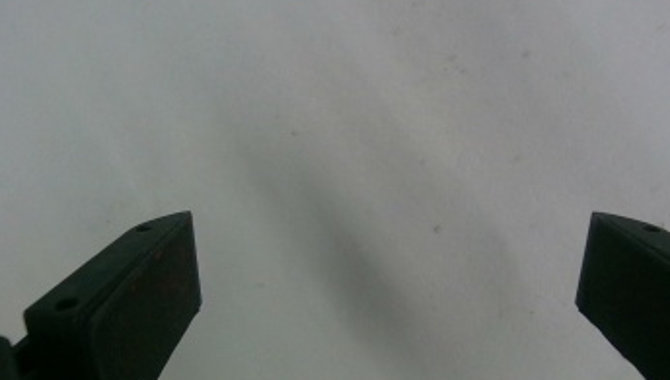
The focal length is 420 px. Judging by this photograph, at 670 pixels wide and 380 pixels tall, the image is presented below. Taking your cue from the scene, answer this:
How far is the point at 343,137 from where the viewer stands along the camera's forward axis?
0.149m

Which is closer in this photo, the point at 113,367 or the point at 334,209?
the point at 113,367

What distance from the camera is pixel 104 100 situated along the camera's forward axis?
6.24 inches

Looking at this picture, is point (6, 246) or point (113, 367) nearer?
point (113, 367)

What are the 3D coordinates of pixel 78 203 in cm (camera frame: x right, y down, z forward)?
(-9.6, 0.5, 16.0)

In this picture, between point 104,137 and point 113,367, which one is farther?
point 104,137

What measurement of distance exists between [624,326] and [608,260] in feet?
0.043

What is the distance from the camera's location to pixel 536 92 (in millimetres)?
140

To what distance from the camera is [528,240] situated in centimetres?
14.0

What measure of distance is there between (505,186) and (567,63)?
4.5 cm

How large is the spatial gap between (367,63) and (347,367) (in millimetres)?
107

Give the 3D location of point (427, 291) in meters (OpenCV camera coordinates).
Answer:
(0.032, 0.035, 0.145)

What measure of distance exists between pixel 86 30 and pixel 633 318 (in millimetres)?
187

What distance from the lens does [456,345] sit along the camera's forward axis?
144 mm

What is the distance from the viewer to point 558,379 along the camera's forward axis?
5.48 inches

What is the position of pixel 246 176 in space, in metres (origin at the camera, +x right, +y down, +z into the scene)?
(-0.032, -0.005, 0.153)

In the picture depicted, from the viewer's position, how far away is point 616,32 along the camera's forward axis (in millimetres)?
137

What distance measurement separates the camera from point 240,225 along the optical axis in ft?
0.503

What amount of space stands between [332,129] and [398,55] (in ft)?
0.112

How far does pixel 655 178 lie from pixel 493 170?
52mm

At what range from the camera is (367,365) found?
148 mm
